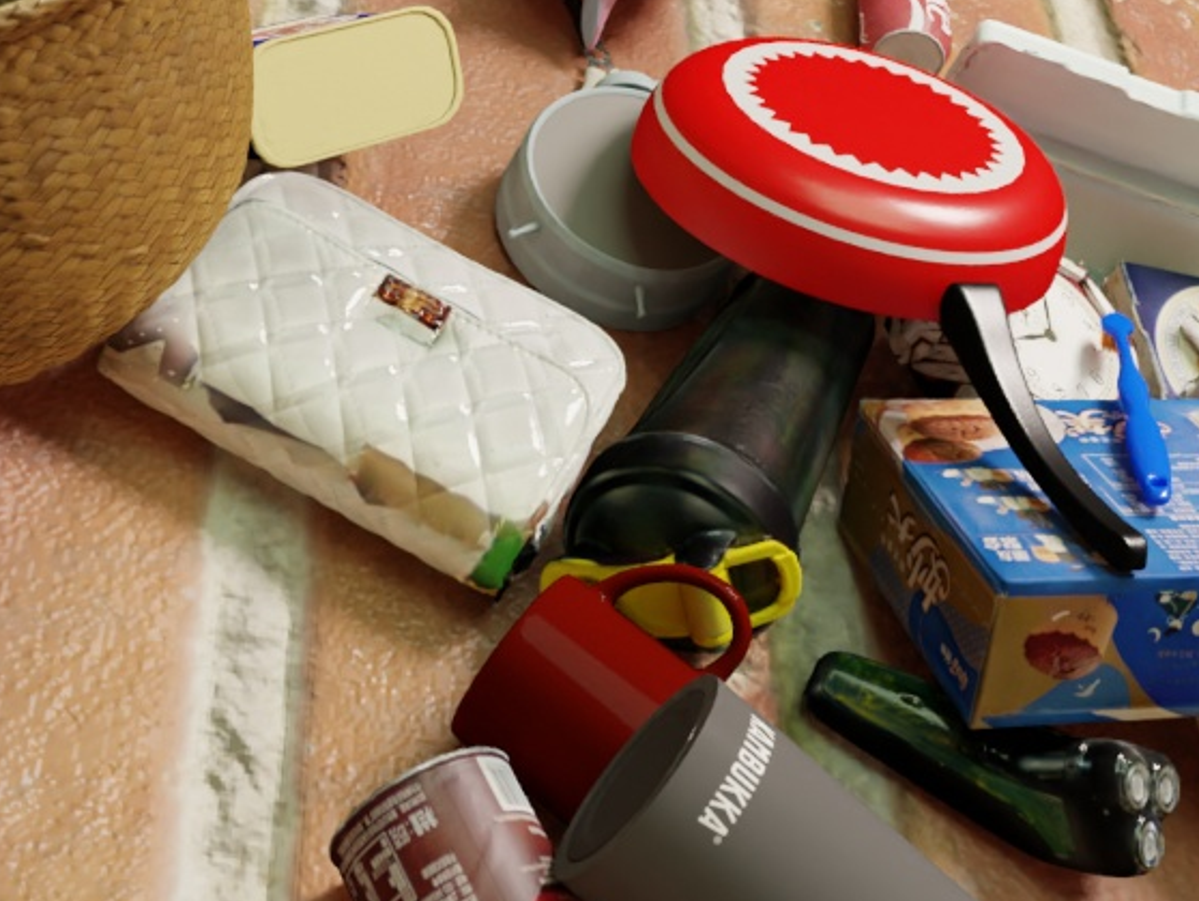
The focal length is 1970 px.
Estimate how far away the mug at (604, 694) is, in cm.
73.0
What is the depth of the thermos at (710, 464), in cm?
84.6
